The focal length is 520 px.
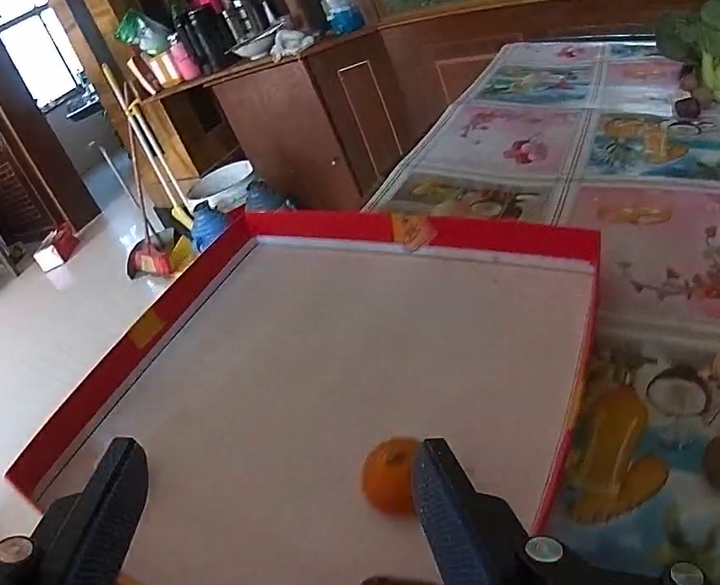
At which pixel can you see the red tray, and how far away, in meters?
(150, 330), 0.323 meters

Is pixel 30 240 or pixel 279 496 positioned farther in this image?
pixel 30 240

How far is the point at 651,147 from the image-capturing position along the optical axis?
37.9 cm

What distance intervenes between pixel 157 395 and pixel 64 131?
448.8 centimetres

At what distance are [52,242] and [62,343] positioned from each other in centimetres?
117.7

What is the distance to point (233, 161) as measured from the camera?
2180mm

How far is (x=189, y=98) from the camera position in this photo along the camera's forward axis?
197.5cm

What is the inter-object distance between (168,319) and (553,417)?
0.818 feet

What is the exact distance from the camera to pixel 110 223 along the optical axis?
3101mm

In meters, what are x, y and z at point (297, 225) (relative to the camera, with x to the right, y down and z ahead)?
(-0.046, -0.049, 0.381)

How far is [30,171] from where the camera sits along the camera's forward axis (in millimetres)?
3016

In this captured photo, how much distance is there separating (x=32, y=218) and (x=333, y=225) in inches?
151.81

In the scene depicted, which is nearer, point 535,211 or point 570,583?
point 570,583

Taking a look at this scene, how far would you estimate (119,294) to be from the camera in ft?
7.280

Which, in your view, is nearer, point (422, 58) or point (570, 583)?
point (570, 583)

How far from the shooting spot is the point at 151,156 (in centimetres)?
199.1

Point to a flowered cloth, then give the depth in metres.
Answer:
(665, 245), 0.289 metres

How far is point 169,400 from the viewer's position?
29.0 cm

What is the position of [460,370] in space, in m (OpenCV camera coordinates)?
(0.051, 0.038, 0.256)
